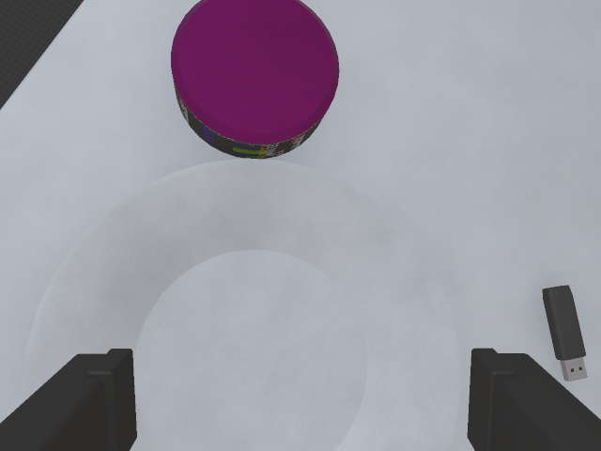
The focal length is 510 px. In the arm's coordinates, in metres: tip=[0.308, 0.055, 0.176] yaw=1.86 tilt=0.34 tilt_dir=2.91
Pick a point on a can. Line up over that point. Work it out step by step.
Can: at (254, 74)
Going straight down, the gripper lands at: (258, 350)
Offset right in the picture ≈ -0.007 m
Offset up in the picture ≈ 0.136 m
Picture right, in the arm's axes = (cos(yaw), sin(yaw)) = (cos(1.86), sin(1.86)) = (-0.285, 0.958)
Picture up, in the arm's axes = (-sin(yaw), cos(yaw)) = (-0.958, -0.285)
Move = offset right * picture right + offset up * picture up = -0.007 * (-0.285, 0.958) + 0.136 * (-0.958, -0.285) = (-0.128, -0.045) m
Target = tip + move = (0.308, 0.055) + (-0.128, -0.045) = (0.180, 0.010) m
Distance to move = sqrt((-0.128)^2 + (-0.045)^2) = 0.136 m
Lined up already (within 0.02 m)? 0.136 >= 0.02, so no
